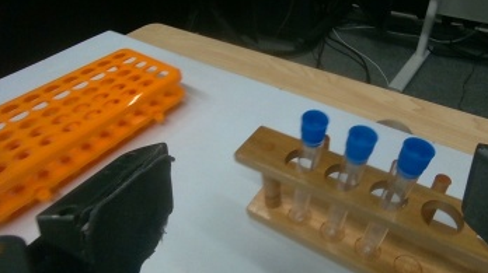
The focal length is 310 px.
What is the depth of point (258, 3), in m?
1.529
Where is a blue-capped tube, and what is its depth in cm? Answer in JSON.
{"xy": [361, 142], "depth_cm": 16.3}
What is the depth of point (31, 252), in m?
0.053
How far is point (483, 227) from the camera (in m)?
0.080
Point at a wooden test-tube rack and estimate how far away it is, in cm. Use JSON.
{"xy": [435, 265], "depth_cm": 22.2}
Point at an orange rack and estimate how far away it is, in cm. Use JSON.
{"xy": [55, 128], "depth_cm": 30.3}
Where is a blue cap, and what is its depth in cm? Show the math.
Location: (313, 126)
Edge pixels: (314, 109), (314, 146)
Size in the image = 146 - 109 = 37 px
Real size ≈ 2.2 cm
Depth = focal length × real size / size in the image = 310 × 2.2 / 37 = 18.4 cm
